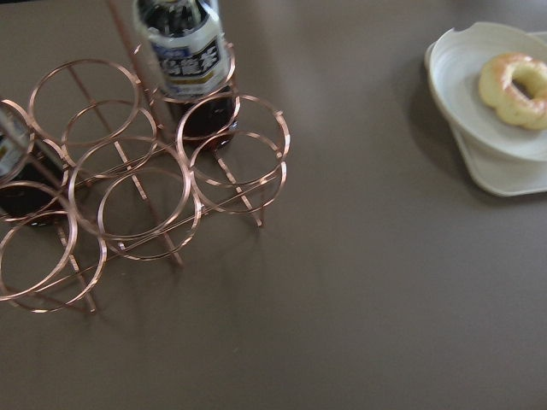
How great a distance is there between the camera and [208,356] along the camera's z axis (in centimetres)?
35.7

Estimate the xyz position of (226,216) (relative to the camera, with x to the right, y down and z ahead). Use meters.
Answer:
(-0.048, 0.009, 0.403)

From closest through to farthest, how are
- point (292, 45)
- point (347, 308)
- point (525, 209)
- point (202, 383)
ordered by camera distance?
point (202, 383)
point (347, 308)
point (525, 209)
point (292, 45)

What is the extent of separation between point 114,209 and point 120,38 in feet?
0.72

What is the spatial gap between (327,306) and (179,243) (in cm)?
15.6

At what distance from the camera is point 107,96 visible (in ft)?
1.47

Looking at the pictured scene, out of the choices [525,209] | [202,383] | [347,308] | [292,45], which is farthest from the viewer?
[292,45]

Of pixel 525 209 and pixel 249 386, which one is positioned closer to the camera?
pixel 249 386

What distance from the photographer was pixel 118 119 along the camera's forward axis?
43.7 centimetres

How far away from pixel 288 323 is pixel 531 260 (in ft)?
0.83

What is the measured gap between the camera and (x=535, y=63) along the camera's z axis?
43.8 centimetres

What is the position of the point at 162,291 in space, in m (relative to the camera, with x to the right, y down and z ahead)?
(-0.105, 0.080, 0.375)

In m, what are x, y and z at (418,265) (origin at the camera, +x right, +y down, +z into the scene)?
(0.142, 0.057, 0.392)

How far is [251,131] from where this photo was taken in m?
0.44

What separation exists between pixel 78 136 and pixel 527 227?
1.586ft

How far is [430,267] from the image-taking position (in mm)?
391

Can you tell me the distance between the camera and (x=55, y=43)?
0.47 metres

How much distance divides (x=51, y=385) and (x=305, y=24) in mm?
471

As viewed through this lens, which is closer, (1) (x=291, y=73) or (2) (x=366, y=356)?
(2) (x=366, y=356)

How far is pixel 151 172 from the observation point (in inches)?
16.43

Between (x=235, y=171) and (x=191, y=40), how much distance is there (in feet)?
0.51

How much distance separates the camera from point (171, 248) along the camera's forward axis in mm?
389

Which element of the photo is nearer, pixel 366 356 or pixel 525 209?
pixel 366 356
